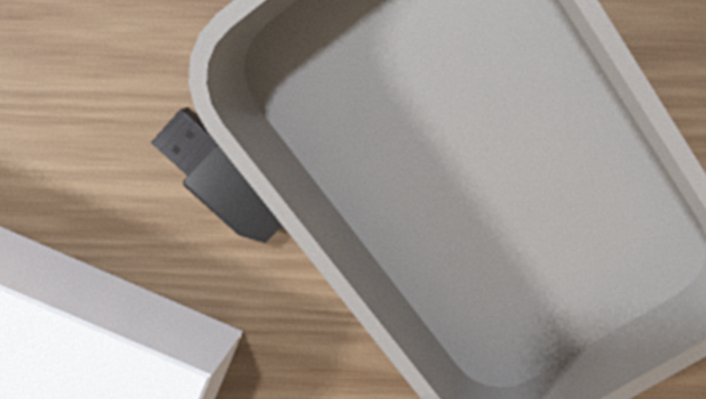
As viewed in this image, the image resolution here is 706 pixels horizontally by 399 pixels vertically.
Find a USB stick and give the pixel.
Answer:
[214,177]

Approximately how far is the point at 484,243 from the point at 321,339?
5.3 centimetres

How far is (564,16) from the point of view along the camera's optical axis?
0.15 m

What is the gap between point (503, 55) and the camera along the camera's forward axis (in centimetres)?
15.5

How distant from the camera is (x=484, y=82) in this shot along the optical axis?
0.16 meters

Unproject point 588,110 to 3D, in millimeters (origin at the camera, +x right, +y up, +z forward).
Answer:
(56, 21, 155)

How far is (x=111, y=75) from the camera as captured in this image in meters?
0.18

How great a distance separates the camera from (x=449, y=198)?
167 mm

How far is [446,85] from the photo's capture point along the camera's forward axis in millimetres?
160

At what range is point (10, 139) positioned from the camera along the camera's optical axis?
187mm

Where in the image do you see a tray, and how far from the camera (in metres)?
[475,157], 0.163 metres

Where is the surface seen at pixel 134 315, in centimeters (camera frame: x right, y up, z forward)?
(-5.4, -2.9, 17.9)

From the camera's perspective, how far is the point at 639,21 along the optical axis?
151 millimetres
